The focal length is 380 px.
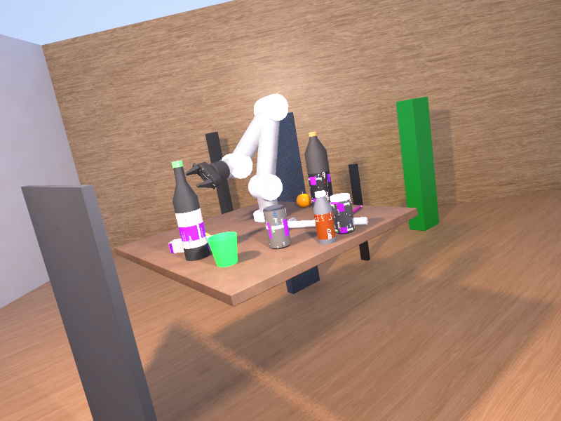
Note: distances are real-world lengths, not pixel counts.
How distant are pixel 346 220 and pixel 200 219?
0.44 m

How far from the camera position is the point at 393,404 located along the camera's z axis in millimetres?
1494

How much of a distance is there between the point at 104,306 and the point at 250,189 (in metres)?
0.86

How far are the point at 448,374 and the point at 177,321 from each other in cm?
167.7

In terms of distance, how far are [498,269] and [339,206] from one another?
6.067ft

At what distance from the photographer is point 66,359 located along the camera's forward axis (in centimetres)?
229.4

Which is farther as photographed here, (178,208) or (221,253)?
(178,208)

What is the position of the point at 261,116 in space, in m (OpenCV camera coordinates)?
(-0.075, -0.362, 1.487)

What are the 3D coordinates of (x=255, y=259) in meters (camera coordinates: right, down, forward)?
(-0.070, 0.138, 1.076)

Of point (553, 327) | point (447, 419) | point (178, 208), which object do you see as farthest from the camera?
point (553, 327)

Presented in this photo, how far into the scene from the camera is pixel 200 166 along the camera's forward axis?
1.45 metres

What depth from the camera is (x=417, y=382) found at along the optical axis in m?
1.59

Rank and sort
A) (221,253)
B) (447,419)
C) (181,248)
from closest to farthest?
(221,253) → (181,248) → (447,419)

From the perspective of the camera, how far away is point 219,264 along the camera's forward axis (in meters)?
1.07

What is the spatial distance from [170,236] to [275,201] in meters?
0.45

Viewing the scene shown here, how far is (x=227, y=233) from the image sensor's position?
43.70 inches

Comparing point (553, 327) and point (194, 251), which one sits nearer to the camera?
point (194, 251)

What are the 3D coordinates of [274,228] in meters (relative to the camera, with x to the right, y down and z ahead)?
(-0.017, 0.052, 1.121)

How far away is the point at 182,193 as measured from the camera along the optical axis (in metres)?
1.14

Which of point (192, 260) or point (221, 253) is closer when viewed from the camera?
point (221, 253)

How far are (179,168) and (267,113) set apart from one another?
468 mm

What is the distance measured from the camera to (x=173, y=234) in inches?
62.08

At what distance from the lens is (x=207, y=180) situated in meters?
1.41
